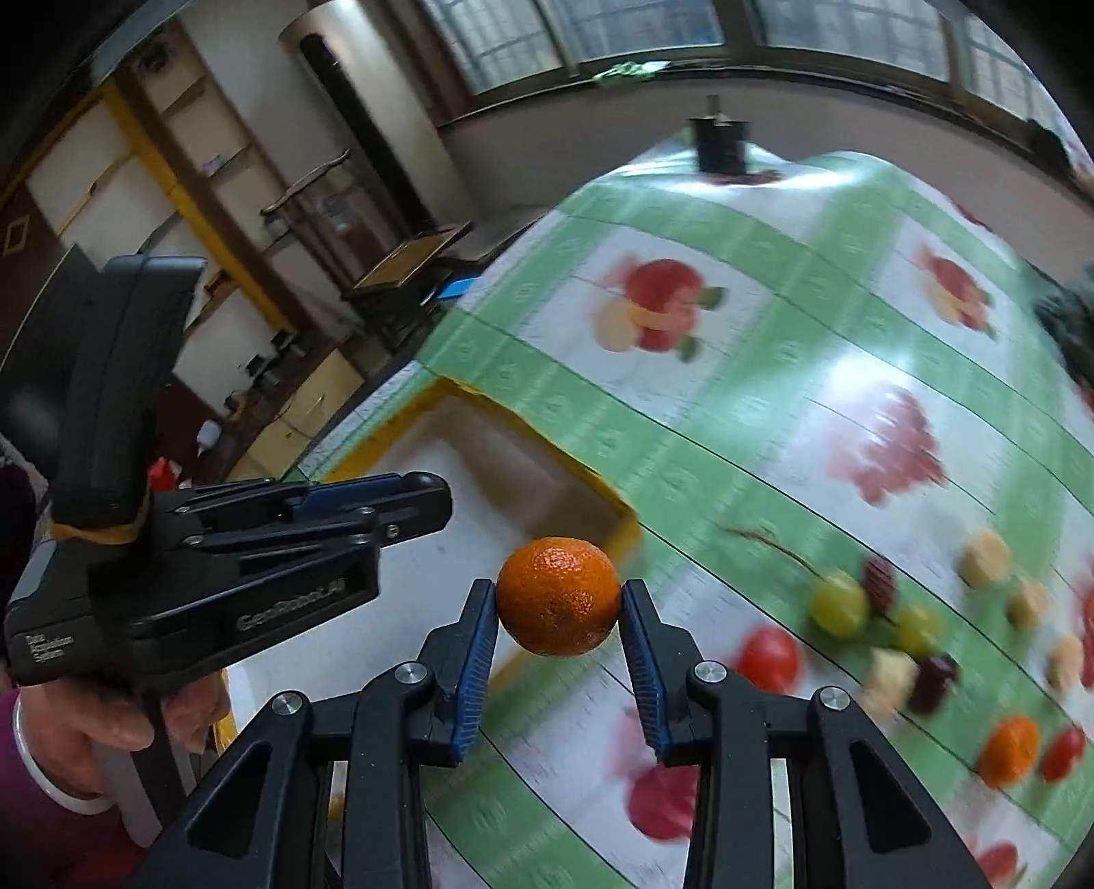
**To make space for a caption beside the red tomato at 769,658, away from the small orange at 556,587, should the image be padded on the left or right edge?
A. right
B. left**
A

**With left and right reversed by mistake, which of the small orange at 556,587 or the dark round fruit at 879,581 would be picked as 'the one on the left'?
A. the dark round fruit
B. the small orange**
A

